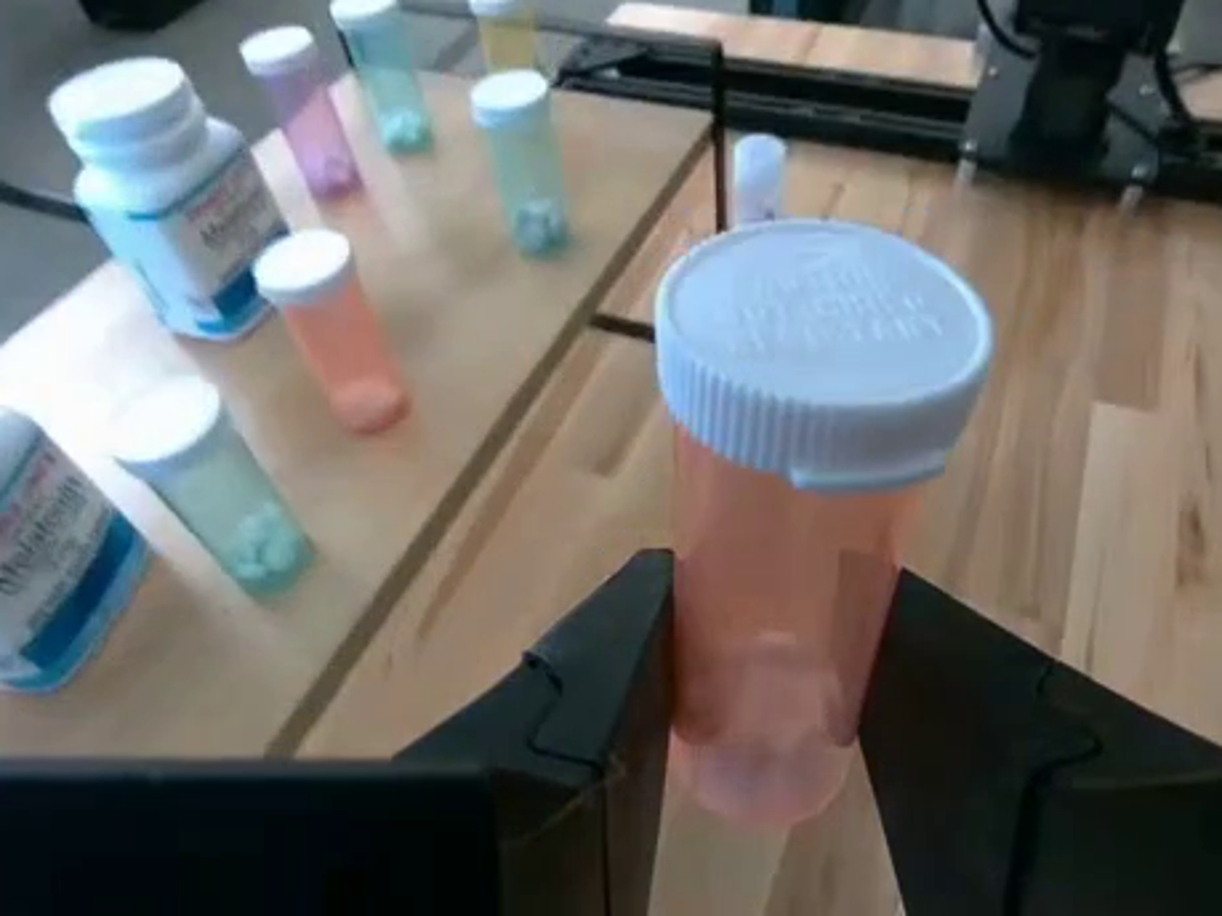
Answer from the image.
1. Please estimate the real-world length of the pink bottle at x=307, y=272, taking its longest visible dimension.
6.5 centimeters
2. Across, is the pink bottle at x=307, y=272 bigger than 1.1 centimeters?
Yes
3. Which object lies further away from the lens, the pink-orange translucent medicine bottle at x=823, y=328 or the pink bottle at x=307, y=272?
The pink bottle
